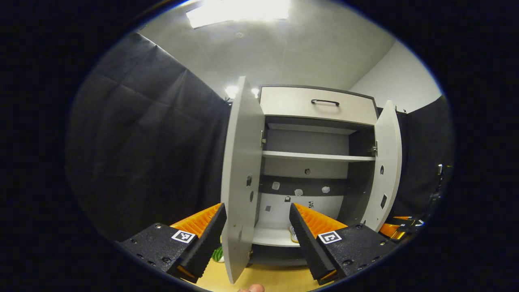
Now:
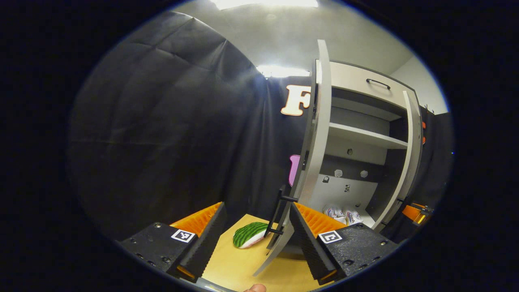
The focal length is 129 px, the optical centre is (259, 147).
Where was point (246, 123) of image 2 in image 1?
[208, 151]
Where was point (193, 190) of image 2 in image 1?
[165, 215]
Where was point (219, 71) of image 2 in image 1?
[179, 105]
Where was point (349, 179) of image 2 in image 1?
[311, 196]
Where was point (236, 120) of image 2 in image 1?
[197, 150]
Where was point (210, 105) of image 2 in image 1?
[171, 139]
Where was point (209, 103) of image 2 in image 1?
[170, 137]
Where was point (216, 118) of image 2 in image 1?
[178, 150]
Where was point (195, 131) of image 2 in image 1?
[160, 163]
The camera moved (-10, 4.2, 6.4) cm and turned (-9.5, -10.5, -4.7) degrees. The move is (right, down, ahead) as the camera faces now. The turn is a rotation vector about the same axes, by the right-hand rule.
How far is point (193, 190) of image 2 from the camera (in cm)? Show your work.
In image 1: (165, 215)
Lens distortion: too large to triangulate
Depth by eye: about 48.6 cm
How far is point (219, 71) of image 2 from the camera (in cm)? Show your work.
In image 1: (179, 105)
Lens distortion: too large to triangulate
Depth by eye: about 51.1 cm
